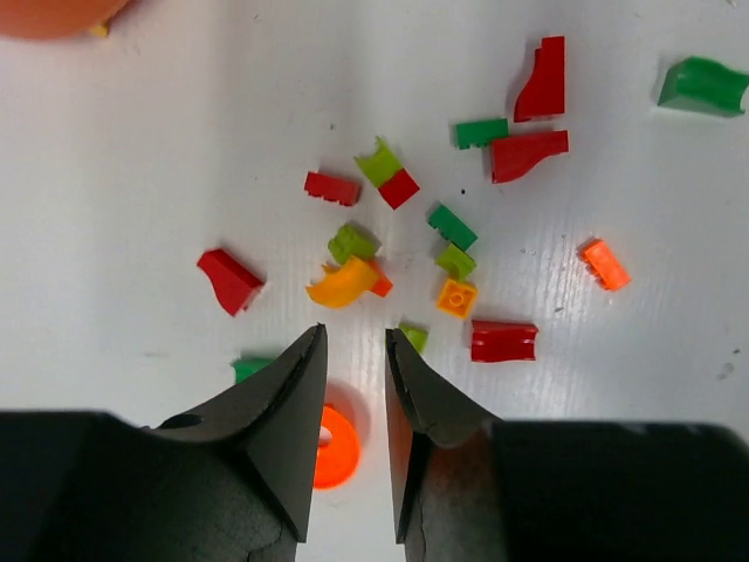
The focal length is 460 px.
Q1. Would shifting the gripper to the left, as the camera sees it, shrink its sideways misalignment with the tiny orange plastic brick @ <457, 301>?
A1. no

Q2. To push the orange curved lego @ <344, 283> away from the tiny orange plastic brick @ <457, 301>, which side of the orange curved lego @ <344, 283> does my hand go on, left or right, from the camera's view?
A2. right

